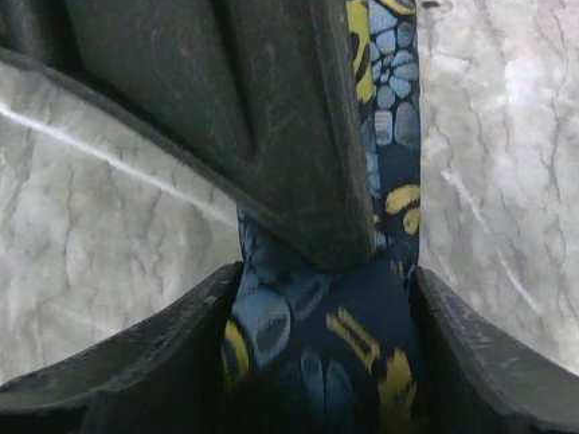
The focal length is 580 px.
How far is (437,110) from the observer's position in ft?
0.550

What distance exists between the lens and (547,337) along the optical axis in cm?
14.3

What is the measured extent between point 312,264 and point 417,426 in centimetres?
3.8

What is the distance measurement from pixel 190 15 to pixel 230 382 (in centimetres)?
6.9

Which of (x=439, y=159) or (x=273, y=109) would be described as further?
(x=439, y=159)

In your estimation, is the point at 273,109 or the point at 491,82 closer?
the point at 273,109

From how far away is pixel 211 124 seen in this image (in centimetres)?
10.4

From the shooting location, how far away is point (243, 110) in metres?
0.104

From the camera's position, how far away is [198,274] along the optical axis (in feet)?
0.530

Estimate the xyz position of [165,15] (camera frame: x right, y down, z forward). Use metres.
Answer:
(-0.021, -0.035, 0.102)

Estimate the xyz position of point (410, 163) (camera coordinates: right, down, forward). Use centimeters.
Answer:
(3.4, -1.5, 15.8)

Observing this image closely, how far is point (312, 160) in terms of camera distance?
4.05 inches

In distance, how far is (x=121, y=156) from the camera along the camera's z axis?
177 mm

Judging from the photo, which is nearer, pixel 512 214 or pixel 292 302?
pixel 292 302

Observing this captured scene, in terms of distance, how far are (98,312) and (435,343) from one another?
0.318 ft

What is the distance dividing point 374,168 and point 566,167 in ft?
0.181

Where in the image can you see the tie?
(323, 387)

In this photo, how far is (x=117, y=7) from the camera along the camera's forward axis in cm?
10.5
